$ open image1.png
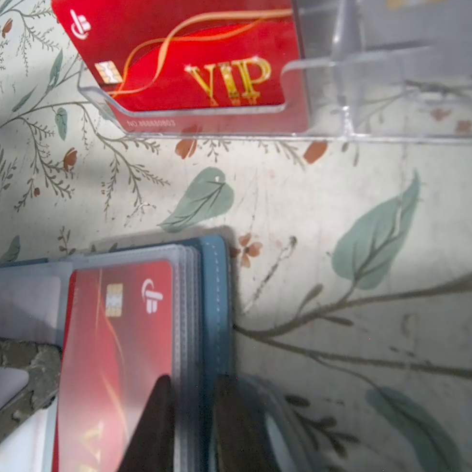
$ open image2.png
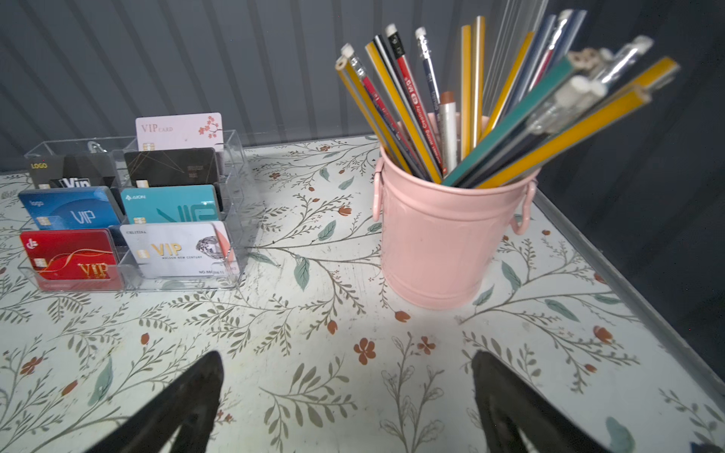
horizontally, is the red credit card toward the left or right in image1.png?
left
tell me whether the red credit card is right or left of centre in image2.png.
left
